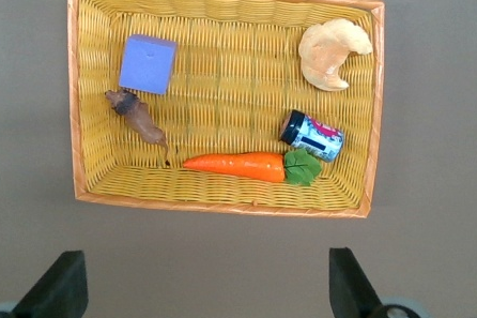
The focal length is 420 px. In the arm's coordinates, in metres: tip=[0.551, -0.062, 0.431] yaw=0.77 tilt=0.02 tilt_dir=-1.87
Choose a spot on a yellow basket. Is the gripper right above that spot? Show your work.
Yellow basket: at (237, 80)
Where the gripper would land: (232, 108)
Error right in the picture ≈ 0.009 m
Error up in the picture ≈ 0.039 m
Picture right, in the arm's axes = (cos(yaw), sin(yaw)) = (cos(0.77), sin(0.77)) = (0.718, 0.696)
Picture up, in the arm's axes = (-sin(yaw), cos(yaw)) = (-0.696, 0.718)
Move = error right × picture right + error up × picture up = 0.009 × (0.718, 0.696) + 0.039 × (-0.696, 0.718) = (-0.021, 0.034) m
Goal = tip + move = (0.551, -0.062) + (-0.021, 0.034) = (0.530, -0.028) m
Length of the move = √((-0.021)² + 0.034²) = 0.040 m
Lined up (within 0.02 m)? 0.040 ≥ 0.02, so no
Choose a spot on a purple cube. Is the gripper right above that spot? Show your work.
Purple cube: at (150, 55)
Where the gripper would land: (232, 108)
Error right in the picture ≈ -0.099 m
Error up in the picture ≈ 0.077 m
Picture right, in the arm's axes = (cos(yaw), sin(yaw)) = (cos(0.77), sin(0.77)) = (0.718, 0.696)
Picture up, in the arm's axes = (-sin(yaw), cos(yaw)) = (-0.696, 0.718)
Move = error right × picture right + error up × picture up = -0.099 × (0.718, 0.696) + 0.077 × (-0.696, 0.718) = (-0.125, -0.014) m
Goal = tip + move = (0.551, -0.062) + (-0.125, -0.014) = (0.426, -0.076) m
Length of the move = √((-0.125)² + (-0.014)²) = 0.126 m
Lined up (within 0.02 m)? 0.126 ≥ 0.02, so no
